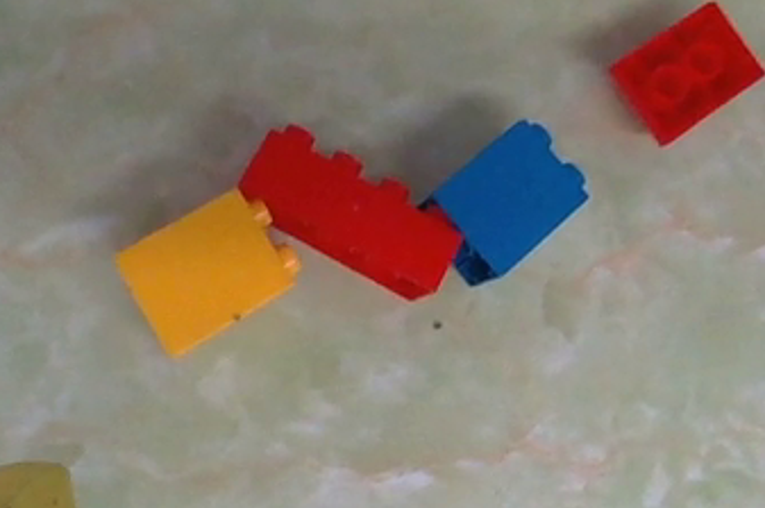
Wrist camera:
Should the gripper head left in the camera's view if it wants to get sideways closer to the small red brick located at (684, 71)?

no

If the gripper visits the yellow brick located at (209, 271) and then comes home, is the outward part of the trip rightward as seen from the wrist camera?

no

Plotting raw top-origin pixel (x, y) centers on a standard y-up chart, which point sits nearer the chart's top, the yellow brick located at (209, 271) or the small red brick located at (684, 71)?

the yellow brick

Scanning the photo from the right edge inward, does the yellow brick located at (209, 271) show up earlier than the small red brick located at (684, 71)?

no

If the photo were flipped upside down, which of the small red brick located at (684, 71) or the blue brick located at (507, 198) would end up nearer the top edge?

the blue brick

